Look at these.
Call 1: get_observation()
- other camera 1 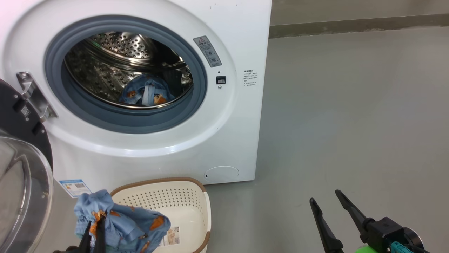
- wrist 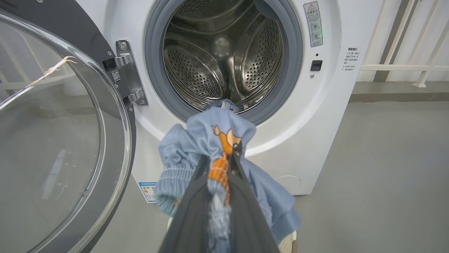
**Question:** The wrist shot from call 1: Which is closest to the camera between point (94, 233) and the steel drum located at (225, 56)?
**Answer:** point (94, 233)

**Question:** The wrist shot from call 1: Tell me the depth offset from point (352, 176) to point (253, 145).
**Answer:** approx. -183 mm

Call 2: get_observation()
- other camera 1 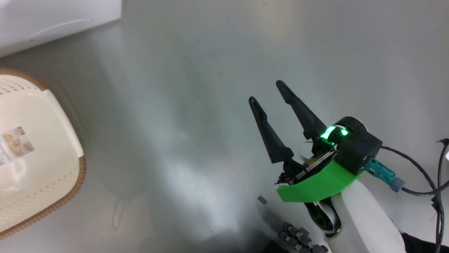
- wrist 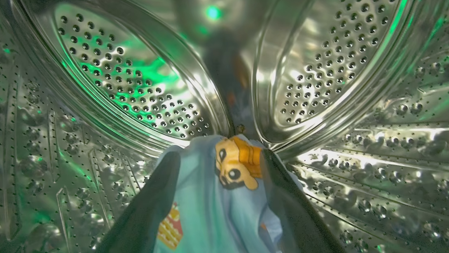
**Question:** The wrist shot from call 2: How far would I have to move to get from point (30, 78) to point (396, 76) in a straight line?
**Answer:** approx. 429 mm

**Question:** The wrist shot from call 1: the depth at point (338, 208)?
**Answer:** approx. 539 mm

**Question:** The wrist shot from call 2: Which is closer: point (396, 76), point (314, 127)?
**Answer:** point (396, 76)

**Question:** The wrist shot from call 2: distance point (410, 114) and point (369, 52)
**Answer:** approx. 83 mm

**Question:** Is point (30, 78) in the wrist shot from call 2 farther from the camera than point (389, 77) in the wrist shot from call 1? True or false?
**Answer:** false

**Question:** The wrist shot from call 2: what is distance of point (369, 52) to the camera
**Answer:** approx. 234 mm

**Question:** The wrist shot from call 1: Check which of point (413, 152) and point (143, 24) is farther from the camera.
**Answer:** point (413, 152)

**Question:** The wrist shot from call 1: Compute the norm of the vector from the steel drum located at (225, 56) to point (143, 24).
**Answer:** approx. 388 mm

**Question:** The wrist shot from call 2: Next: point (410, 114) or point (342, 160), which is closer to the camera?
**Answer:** point (410, 114)

